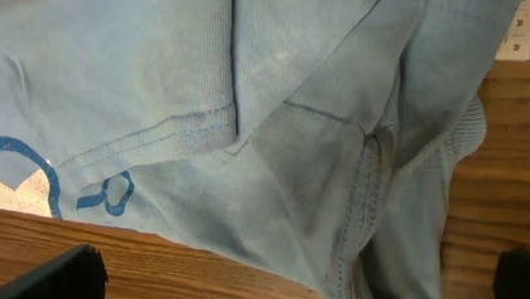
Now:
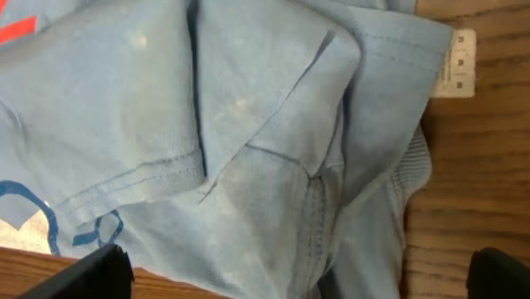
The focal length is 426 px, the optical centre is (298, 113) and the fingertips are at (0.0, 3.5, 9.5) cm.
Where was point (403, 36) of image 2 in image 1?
out of view
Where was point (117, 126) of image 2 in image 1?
[136, 78]
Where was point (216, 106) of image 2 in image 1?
[253, 58]
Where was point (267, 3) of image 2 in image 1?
out of view
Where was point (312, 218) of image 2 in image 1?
[367, 179]
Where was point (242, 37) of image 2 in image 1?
out of view
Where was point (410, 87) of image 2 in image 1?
[474, 44]
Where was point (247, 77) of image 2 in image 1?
[290, 27]
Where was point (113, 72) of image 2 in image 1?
[135, 17]
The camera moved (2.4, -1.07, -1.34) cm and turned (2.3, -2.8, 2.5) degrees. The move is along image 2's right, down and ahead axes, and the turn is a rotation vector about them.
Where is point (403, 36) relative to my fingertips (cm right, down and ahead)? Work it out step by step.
Same point in image 1: out of view, so can't triangulate
Depth by eye ~ 14.9 cm
Right of the camera = (x - centre x) * depth / focal length = (403 - 298) * 14.9 / 426 = 3.7 cm
Down from the camera = (y - centre y) * depth / focal length = (36 - 113) * 14.9 / 426 = -2.7 cm
Offset = (right, down, depth) - fingertips = (3.7, -2.7, 14.9) - (0.0, 3.5, 9.5) = (3.7, -6.2, 5.4) cm
Would closing now pinch that exact spot? no
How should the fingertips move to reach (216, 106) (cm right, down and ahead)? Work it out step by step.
Same point in image 1: (253, 58)
Lens distortion: small
With the camera's turn undone = (253, 58) rotated by (-2.3, 2.8, -2.5) degrees = (272, 77)
Shift in x = 272 - 216 = 56 px
Pixels from centre = 272 - 298 = -26 px
Depth = (focal length * move right - pixels from centre * move ahead) / shift = (426 * 2.4 - (-26) * (-1.34)) / 56 = (1022.4 - 34.84) / 56 = 987.56 / 56 = 17.6 cm
Right of the camera = (x - centre x) * depth / focal length = (216 - 298) * 17.6 / 426 = -3.4 cm
Down from the camera = (y - centre y) * depth / focal length = (106 - 113) * 17.6 / 426 = -0.3 cm
Offset = (right, down, depth) - fingertips = (-3.4, -0.3, 17.6) - (0.0, 3.5, 9.5) = (-3.4, -3.8, 8.1) cm
Would closing now pinch that exact spot? no
